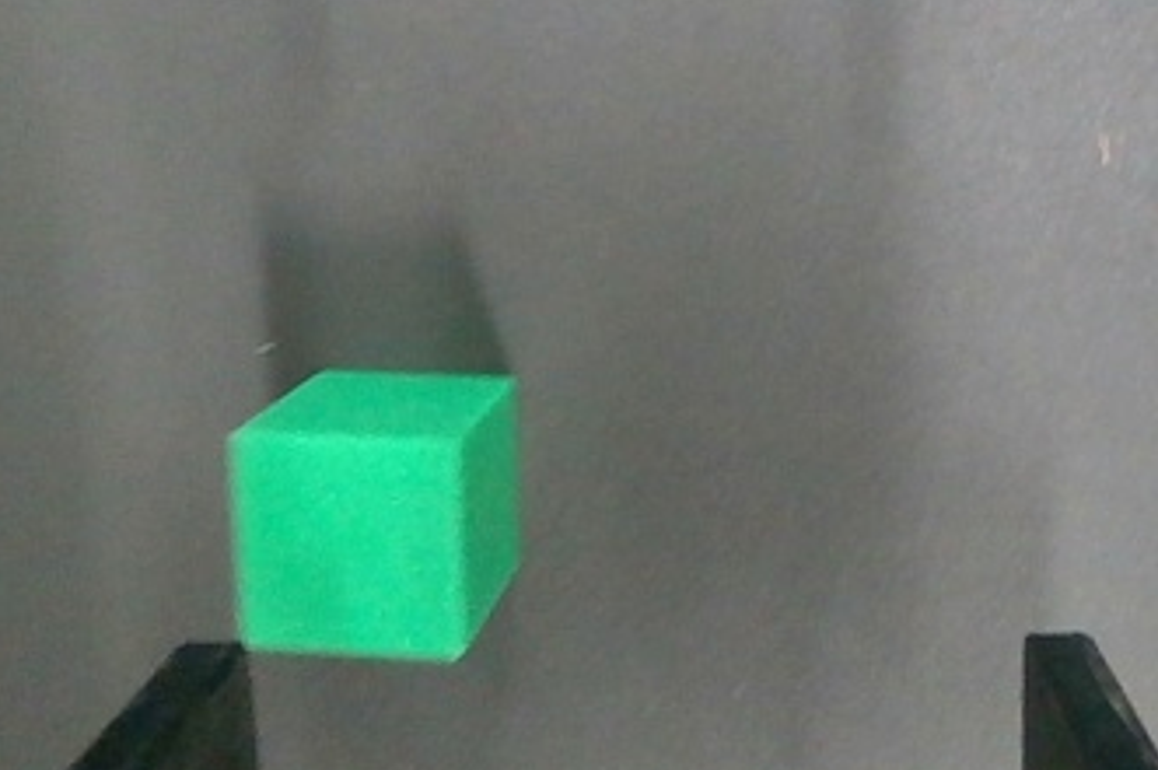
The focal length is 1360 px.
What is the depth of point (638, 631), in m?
0.240
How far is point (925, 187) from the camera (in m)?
0.225
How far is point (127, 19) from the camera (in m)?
0.232
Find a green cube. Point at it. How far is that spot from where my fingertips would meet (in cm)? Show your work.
Where the fingertips would meet: at (643, 730), depth: about 16.4 cm
Green cube: at (372, 481), depth: about 19.7 cm
Ahead = object depth - fingertip depth = 19.7 - 16.4 = 3.3 cm
Right of the fingertips: about -4.1 cm
Down from the fingertips: about -2.4 cm
Straight-line distance = sqrt(ahead^2 + right^2 + down^2) = sqrt(3.3^2 + (-4.1)^2 + (-2.4)^2) = 5.8 cm
